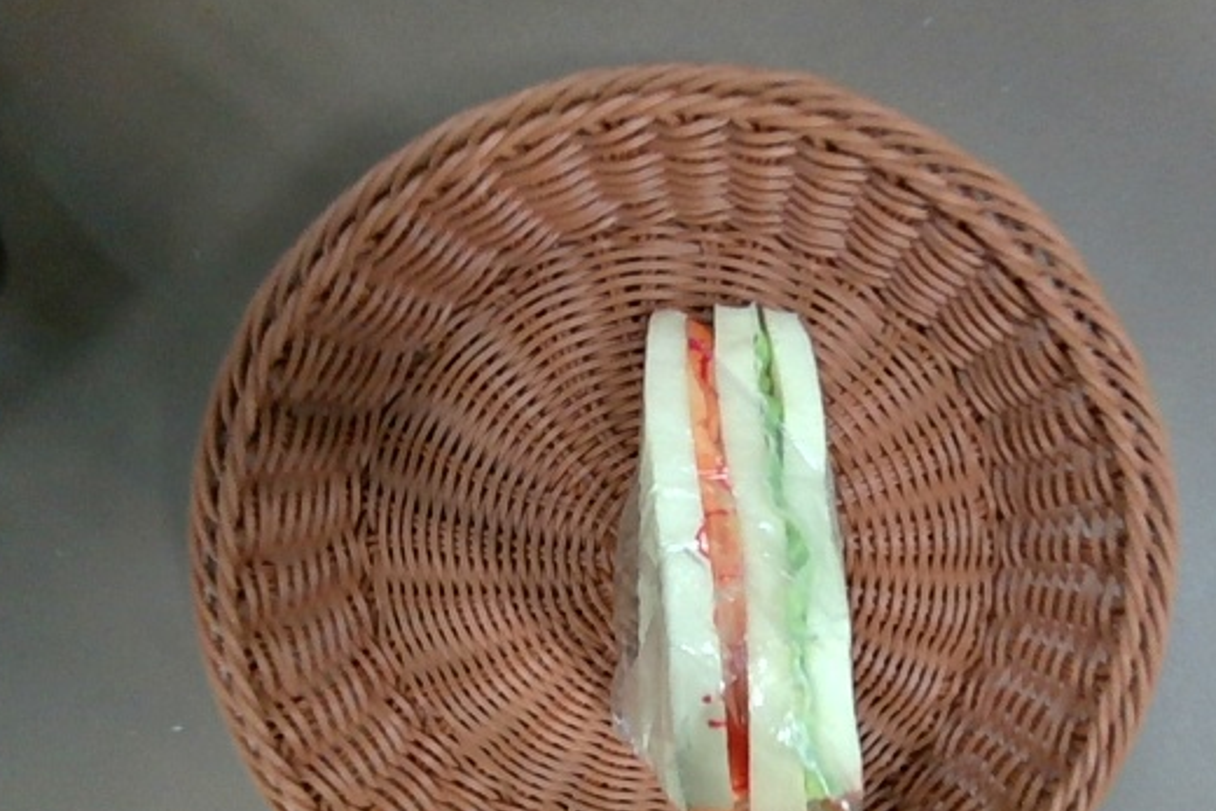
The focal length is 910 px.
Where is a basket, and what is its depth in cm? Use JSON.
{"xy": [419, 449], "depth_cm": 30.5}
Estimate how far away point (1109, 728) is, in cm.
27.3
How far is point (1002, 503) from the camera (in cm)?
30.3
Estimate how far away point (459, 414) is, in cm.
30.2
